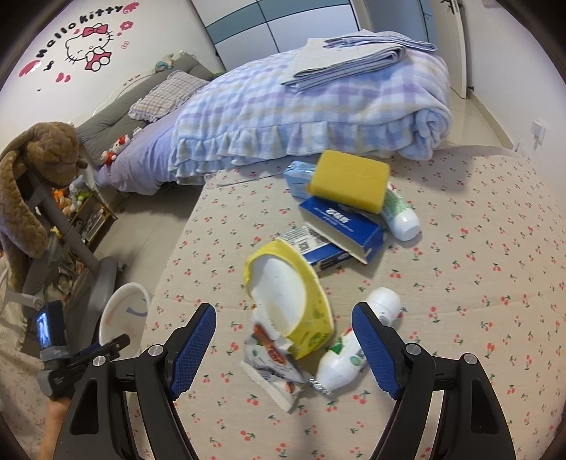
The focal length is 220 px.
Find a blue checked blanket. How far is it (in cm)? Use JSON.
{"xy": [244, 119], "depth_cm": 36.5}
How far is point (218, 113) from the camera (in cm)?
40.0
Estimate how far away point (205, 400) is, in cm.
20.6
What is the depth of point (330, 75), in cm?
25.7
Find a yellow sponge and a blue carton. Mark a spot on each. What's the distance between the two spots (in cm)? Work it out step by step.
Yellow sponge: pixel (348, 179), depth ≈ 23.1 cm
Blue carton: pixel (350, 230), depth ≈ 23.0 cm
Gap in the image plane ≈ 5.9 cm
Depth gap = 23.1 − 23.0 = 0.1 cm
Total distance = √(gap in the image plane² + depth gap²) = √(5.9² + 0.1²) = 5.9 cm
